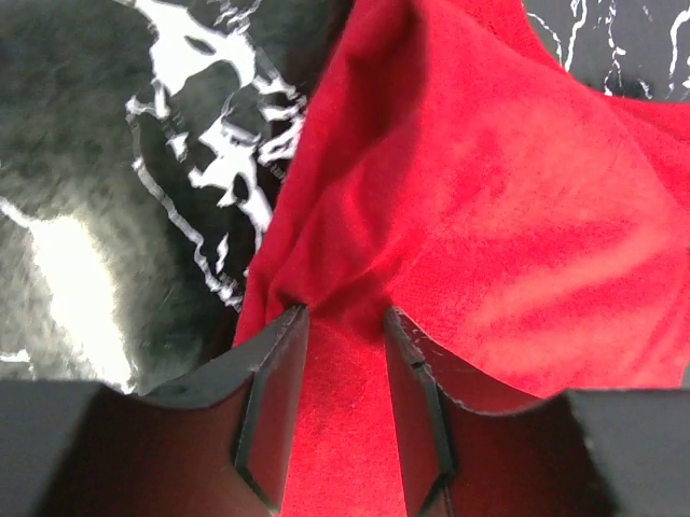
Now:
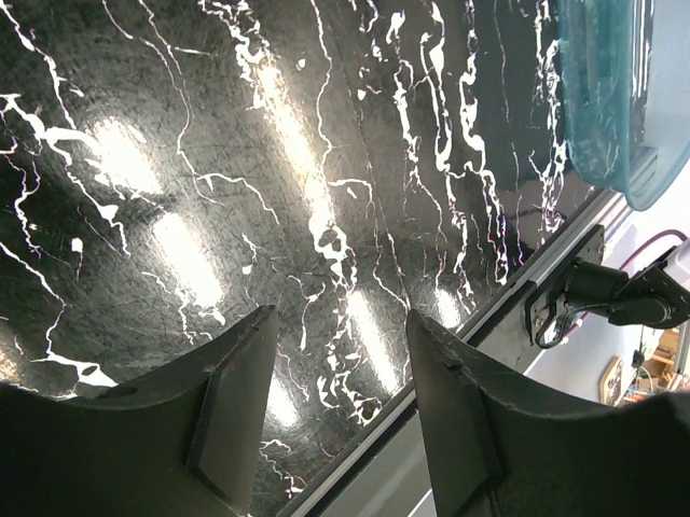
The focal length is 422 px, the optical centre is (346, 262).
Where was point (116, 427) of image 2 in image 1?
on the gripper
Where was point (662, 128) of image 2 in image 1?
out of view
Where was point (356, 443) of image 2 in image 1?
out of view
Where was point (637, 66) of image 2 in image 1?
out of view
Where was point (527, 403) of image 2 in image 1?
on the gripper
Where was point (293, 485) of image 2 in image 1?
out of view
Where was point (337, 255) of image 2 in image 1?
out of view
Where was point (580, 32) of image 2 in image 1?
out of view
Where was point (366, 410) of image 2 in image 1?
out of view
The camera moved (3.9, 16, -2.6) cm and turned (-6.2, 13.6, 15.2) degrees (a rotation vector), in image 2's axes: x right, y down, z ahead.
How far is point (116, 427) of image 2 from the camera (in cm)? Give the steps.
Same point in image 1: it moves with the camera, so can't triangulate
Depth by eye: about 4.6 cm
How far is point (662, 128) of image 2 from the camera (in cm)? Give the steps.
Same point in image 1: out of view, so can't triangulate
Depth by eye: about 64.4 cm
